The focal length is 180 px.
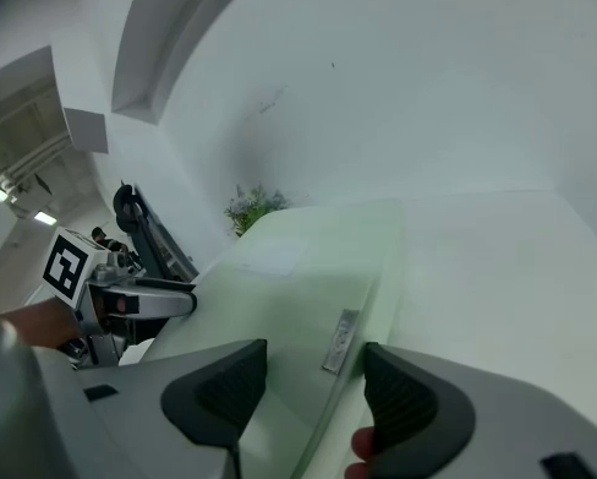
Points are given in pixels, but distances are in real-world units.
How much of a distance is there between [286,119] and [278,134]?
42 millimetres

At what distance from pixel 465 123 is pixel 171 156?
0.96 m

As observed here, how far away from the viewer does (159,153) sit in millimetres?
667

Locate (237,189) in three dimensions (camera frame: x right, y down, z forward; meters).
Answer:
(-0.197, -0.163, 0.587)

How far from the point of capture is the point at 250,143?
0.45 m

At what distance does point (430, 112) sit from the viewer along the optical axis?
0.22m

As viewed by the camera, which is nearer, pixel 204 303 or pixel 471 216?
pixel 204 303

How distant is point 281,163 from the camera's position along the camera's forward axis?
17.30 inches

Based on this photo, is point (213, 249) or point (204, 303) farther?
point (213, 249)

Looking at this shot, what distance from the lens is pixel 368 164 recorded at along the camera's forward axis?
330 mm

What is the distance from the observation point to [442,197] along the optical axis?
0.906ft

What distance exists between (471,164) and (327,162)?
0.897ft

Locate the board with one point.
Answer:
[295, 273]

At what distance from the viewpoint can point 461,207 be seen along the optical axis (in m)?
0.23

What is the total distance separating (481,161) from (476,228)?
124mm

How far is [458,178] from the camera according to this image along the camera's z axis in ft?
0.80

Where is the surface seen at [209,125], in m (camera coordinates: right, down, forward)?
(-0.267, -0.337, 0.488)

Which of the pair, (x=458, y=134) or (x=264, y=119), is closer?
(x=458, y=134)
